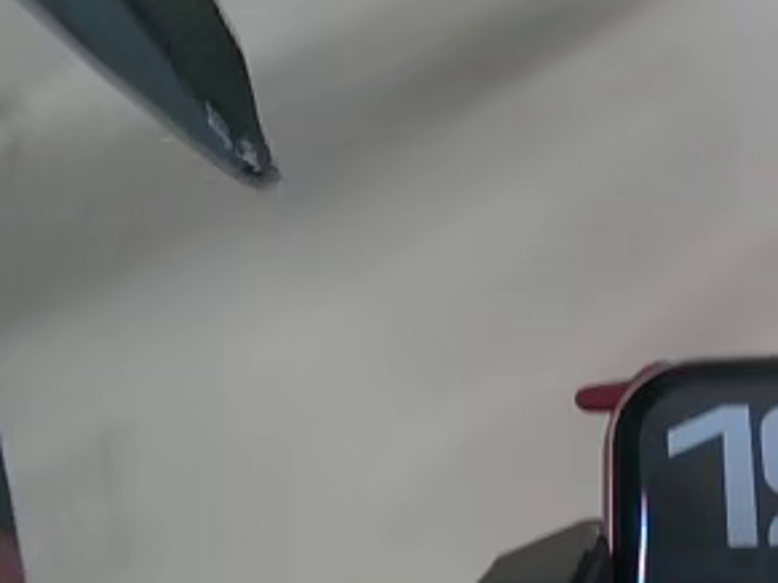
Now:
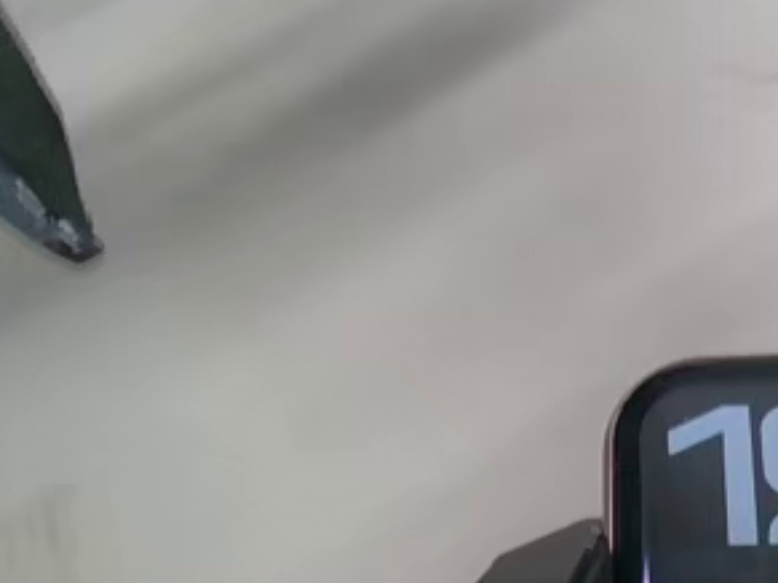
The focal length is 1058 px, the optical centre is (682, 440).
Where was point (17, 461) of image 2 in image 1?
[82, 408]
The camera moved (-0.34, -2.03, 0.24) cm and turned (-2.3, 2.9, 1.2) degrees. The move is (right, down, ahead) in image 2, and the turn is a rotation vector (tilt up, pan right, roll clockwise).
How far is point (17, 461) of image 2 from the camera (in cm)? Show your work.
Match in image 1: (82, 408)
Lens distortion: small
Without the rotation = (82, 408) rotated by (2.3, -2.9, -1.2) degrees = (7, 377)
Parallax in y = 377 − 461 = -84 px
Pixels from centre = 377 − 440 = -63 px
Depth = (focal length × move down − pixels from centre × move ahead) / parallax = (1058 × (-2.03) − (-63) × 0.24) / (-84) = (-2147.74 − (-15.12)) / (-84) = -2132.62 / (-84) = 25.4 cm
